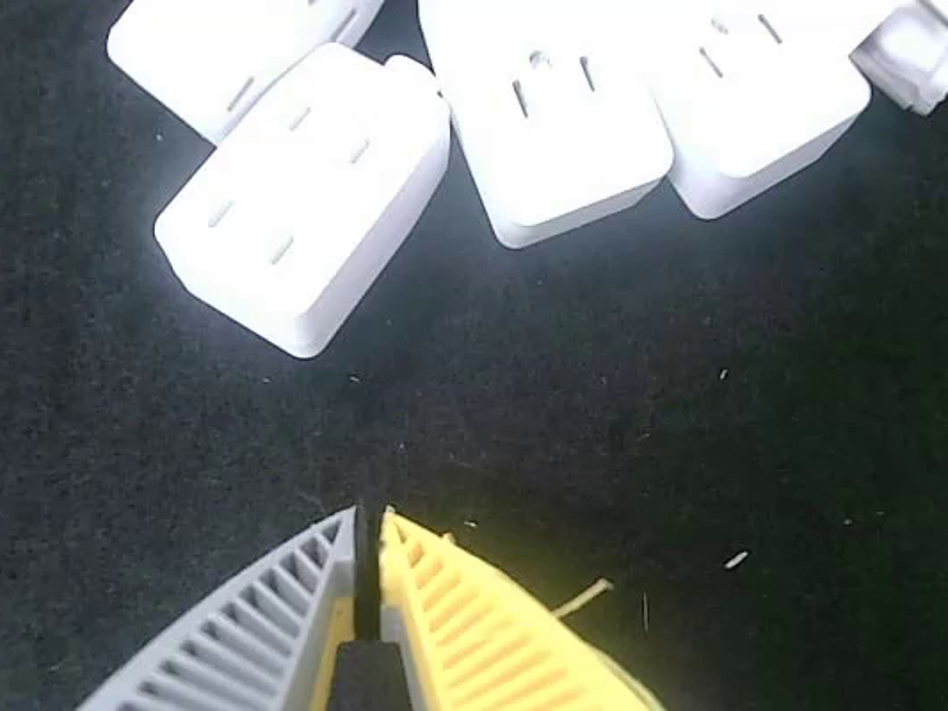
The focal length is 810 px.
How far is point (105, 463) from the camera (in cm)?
14.3
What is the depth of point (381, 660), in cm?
13.6
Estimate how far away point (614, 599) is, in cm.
13.7
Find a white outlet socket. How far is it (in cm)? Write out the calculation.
Pixel: (296, 214)
Opposite edges: (221, 310), (409, 59)
Apparent size = √((409 - 221)² + (310 - 59)²) = 314 px
Actual size ≈ 5.2 cm
Depth = focal length · actual size / apparent size = 810 · 5.2 / 314 = 13.4 cm
